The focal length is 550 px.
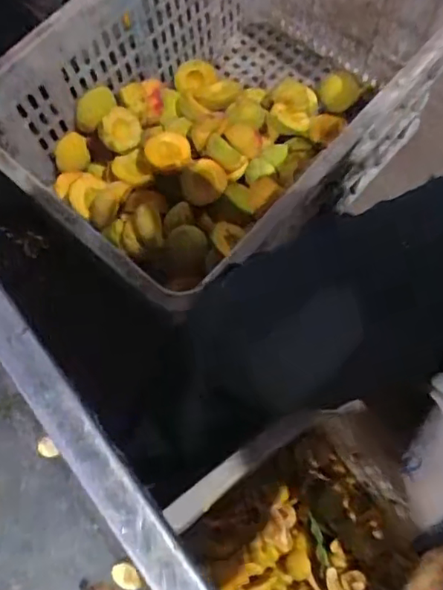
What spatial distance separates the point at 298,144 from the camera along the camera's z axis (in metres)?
0.827

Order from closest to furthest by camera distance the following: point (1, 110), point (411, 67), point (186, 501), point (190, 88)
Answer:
point (186, 501) → point (411, 67) → point (1, 110) → point (190, 88)

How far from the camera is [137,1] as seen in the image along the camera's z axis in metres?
0.735

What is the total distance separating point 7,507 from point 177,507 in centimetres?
15.4

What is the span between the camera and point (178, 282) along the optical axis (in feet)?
2.401

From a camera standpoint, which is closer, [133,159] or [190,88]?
[133,159]

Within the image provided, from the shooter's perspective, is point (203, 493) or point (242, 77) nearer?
point (203, 493)

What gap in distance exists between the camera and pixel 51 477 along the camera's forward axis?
0.347 m

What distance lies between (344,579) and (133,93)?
0.651 metres

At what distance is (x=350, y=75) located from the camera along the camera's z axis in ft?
3.050

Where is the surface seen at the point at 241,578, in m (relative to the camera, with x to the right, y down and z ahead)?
(0.022, 0.316, 0.652)

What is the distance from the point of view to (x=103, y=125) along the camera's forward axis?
725 mm

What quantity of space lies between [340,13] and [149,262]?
49.9 cm

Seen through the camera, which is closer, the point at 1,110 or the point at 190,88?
the point at 1,110

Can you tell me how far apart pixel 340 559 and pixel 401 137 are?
590 millimetres

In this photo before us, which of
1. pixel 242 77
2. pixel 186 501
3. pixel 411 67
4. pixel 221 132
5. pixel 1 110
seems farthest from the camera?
pixel 242 77

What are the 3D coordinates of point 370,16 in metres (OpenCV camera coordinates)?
(0.223, -0.417, 0.793)

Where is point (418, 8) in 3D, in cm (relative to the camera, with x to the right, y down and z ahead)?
(26.6, -38.6, 71.4)

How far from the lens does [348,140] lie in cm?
55.8

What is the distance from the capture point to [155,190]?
73.4 cm

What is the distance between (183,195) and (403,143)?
0.383 metres

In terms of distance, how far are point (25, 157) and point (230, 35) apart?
45.8 cm

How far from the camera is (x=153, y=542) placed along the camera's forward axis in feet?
0.949
